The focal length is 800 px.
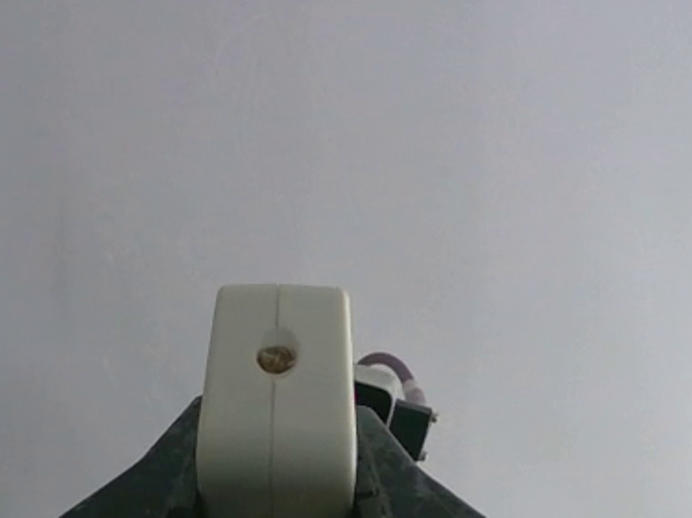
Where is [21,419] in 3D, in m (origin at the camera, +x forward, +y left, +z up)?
(0.754, 0.320, -0.158)

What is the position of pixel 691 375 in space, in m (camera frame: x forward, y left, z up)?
(0.851, -0.360, -0.123)

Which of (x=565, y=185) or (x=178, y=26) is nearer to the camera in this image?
(x=178, y=26)

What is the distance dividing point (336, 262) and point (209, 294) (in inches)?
5.11

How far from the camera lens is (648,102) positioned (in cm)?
83.1

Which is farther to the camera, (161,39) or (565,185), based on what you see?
(565,185)

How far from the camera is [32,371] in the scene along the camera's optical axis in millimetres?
754

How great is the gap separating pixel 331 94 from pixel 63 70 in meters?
0.256

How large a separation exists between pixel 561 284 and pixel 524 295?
40 millimetres

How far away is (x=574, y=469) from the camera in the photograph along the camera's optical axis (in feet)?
2.753

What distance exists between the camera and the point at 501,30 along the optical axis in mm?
808

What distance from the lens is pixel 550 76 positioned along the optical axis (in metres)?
0.816

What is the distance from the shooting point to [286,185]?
78.6 centimetres

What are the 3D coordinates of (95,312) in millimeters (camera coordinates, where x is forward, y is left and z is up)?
(762, 246, -52)

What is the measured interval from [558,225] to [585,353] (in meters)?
0.135

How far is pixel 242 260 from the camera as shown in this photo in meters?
0.783

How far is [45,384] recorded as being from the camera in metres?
0.757

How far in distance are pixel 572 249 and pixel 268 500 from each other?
771mm

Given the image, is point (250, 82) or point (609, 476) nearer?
point (250, 82)

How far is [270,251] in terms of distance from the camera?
786mm

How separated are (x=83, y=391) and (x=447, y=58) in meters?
0.485
